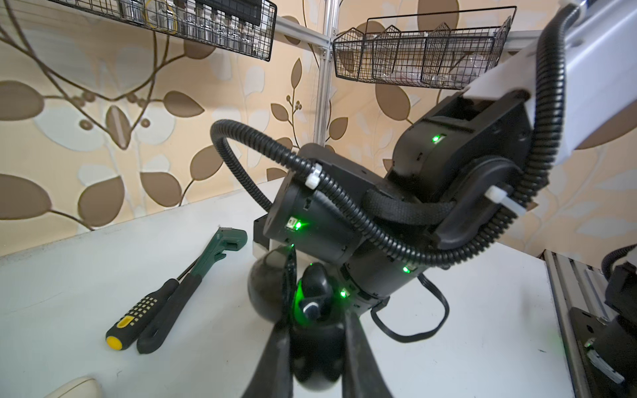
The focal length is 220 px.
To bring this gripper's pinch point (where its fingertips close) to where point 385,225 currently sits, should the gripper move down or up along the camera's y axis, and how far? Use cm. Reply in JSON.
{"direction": "up", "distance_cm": 3.5}

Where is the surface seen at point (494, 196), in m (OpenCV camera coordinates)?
(0.093, -0.001, 0.118)

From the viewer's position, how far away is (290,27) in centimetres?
62.0

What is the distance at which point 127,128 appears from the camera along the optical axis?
44.2 cm

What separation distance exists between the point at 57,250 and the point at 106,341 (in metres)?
0.250

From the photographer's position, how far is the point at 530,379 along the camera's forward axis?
27.1cm

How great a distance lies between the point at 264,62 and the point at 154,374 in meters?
0.656

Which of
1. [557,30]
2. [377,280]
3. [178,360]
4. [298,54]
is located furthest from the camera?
[298,54]

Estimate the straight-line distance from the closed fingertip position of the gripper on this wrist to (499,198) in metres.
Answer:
0.111

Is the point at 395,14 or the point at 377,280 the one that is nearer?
the point at 377,280

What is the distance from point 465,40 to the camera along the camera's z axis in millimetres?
513

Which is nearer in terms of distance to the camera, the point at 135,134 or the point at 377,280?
the point at 377,280

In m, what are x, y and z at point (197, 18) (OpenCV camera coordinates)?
(-0.184, -0.258, 0.339)

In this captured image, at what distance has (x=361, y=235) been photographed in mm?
152

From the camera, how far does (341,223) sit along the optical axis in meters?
0.147

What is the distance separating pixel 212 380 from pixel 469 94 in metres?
0.341

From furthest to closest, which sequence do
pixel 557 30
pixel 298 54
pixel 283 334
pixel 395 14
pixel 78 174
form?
pixel 298 54 → pixel 395 14 → pixel 78 174 → pixel 557 30 → pixel 283 334

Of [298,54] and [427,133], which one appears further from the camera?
[298,54]

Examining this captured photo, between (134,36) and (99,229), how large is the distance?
343 mm

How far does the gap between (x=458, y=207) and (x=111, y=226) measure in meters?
0.579

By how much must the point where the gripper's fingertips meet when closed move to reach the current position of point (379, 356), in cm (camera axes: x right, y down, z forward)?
(7.7, 13.3, 18.2)

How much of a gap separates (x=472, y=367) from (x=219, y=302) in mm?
341

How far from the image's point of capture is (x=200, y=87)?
518mm

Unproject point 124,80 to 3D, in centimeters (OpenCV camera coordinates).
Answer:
(-36.3, -20.7, 41.7)

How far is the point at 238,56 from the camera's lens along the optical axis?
22.06 inches

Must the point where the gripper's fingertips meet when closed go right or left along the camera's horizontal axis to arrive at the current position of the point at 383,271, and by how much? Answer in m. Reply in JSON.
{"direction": "right", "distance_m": 0.049}

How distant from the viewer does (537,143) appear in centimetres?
10.8
